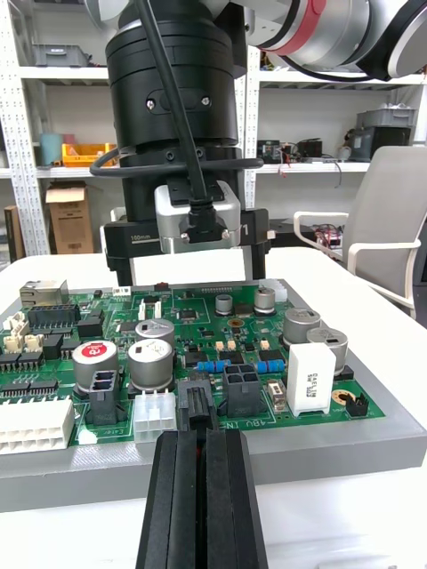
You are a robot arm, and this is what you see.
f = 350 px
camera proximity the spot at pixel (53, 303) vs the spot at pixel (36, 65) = spot at pixel (53, 303)
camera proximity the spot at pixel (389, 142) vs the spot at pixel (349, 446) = spot at pixel (349, 446)
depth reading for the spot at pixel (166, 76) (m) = 0.147
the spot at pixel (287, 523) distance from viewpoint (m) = 0.137
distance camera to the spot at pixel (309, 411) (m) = 0.140
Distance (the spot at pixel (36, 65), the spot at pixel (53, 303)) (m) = 2.423
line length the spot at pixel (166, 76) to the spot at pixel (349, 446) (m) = 0.164
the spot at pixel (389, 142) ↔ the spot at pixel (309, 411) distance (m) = 2.910
